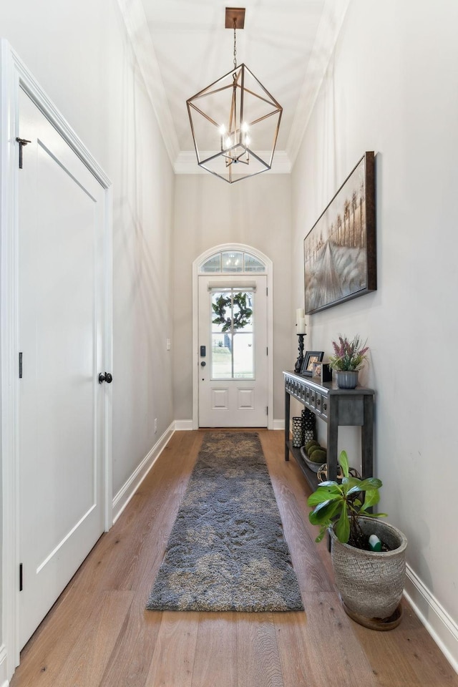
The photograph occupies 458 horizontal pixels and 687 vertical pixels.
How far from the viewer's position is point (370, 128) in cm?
180

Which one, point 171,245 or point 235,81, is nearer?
point 235,81

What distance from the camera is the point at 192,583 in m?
1.48

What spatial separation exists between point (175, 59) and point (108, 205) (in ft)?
5.49

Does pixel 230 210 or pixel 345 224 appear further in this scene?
pixel 230 210

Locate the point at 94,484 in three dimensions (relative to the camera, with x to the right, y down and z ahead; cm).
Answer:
(-73, 77, 181)

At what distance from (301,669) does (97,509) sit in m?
1.23

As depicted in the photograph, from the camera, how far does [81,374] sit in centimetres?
168

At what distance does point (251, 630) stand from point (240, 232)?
380 centimetres

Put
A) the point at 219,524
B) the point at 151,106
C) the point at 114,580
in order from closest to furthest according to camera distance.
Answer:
1. the point at 114,580
2. the point at 219,524
3. the point at 151,106

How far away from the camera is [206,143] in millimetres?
3893

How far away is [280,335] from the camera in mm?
4109

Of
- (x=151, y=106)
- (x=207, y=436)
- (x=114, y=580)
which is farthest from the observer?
(x=207, y=436)

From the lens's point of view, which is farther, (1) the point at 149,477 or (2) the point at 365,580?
(1) the point at 149,477

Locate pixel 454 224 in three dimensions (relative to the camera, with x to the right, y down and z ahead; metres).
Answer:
(0.77, -0.41, 1.13)

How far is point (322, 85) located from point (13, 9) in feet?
7.80

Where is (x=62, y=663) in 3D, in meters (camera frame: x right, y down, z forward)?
(-0.56, 1.08, 1.13)

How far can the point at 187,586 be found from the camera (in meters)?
1.47

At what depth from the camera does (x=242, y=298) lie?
4.13 metres

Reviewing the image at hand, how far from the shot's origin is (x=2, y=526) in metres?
1.07

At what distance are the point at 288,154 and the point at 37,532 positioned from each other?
14.3 feet

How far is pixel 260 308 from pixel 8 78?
327 centimetres

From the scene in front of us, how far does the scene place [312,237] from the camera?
296 centimetres
